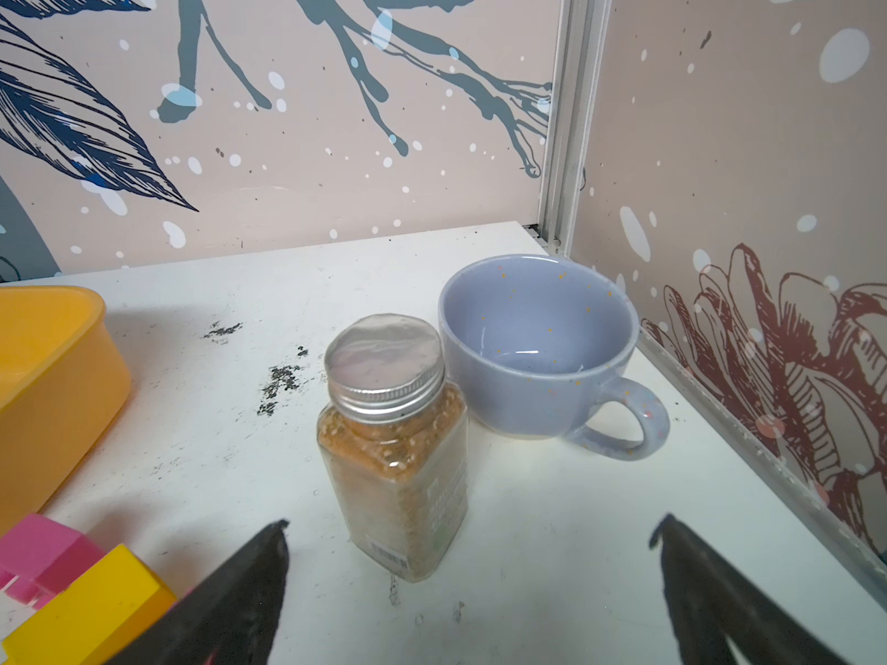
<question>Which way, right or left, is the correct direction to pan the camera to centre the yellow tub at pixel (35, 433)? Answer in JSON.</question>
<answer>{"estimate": "left"}</answer>
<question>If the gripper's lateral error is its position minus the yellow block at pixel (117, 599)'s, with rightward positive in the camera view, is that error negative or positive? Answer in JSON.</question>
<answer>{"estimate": "positive"}</answer>
